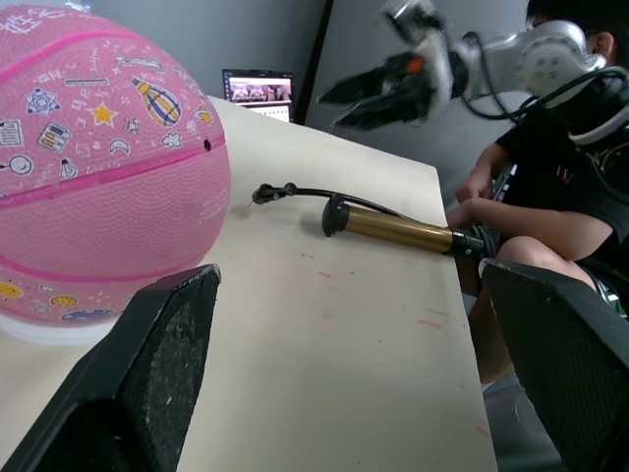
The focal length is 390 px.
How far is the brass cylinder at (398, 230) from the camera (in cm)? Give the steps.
Physical size ≈ 12.2 cm
Edge pixels: (349, 219), (453, 243)
Size in pixels = √((453 - 349)² + (243 - 219)²) = 107 px
Depth = focal length · physical size / size in pixels = 390 · 12.2 / 107 = 44.5 cm
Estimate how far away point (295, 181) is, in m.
0.496
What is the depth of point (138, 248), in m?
0.181
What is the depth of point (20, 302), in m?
0.173
